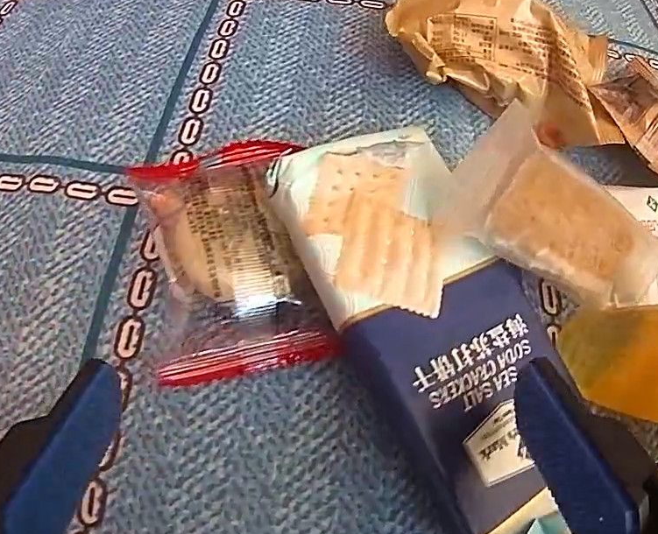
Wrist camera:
Which is the far one, point (96, 447) or point (364, 421)?

It's point (364, 421).

what is distance of point (598, 178) to the camera
Report lengths in cm. Roughly is fine.

I'd estimate 19 cm.

From the camera, how far is point (418, 518) (cm)? Roughly is fine.

It's about 13 cm away.

Give the range difference of point (95, 156) relative to point (602, 243). Report lengths in cm. Roughly is fine.

Point (95, 156) is farther by 4 cm.

Distance, point (598, 178) to point (95, 156) (cm)? Roughly is fine.

It comes to 19 cm.

Depth reading at point (504, 151) (cm)? Roughly is fine.

Roughly 13 cm from the viewpoint.

Report the point-to-point distance between point (602, 243) and point (96, 447). Report lengths in cm. Roughly is fine.

My estimate is 14 cm.

